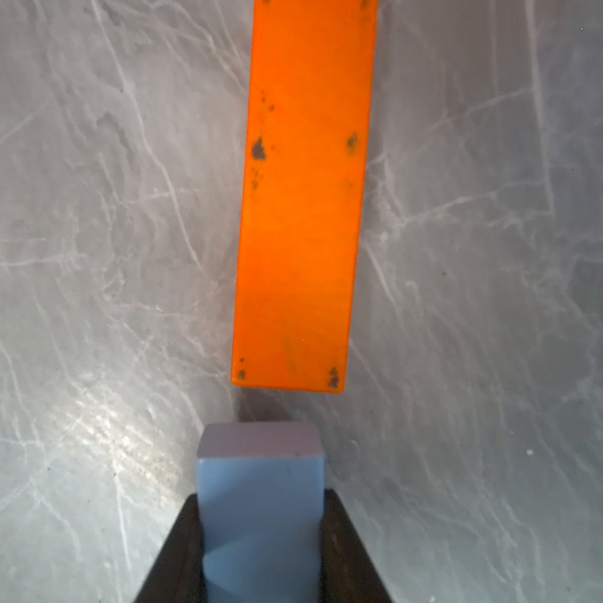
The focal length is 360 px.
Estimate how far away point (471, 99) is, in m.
0.097
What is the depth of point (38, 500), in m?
0.108
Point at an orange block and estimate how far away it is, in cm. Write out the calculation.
Location: (314, 42)
Edges: (244, 187), (362, 195)
Size in pixels = sqrt((362 - 244)^2 + (195 - 187)^2) = 118 px
Real size ≈ 2.8 cm
Distance from the camera = focal length * real size / size in pixels = 360 * 2.8 / 118 = 8.5 cm
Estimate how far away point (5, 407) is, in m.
0.105
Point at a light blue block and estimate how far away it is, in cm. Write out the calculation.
Location: (260, 461)
Edges: (203, 529), (319, 529)
Size in pixels = 319 - 203 = 116 px
Real size ≈ 2.6 cm
Distance from the camera = focal length * real size / size in pixels = 360 * 2.6 / 116 = 8.1 cm
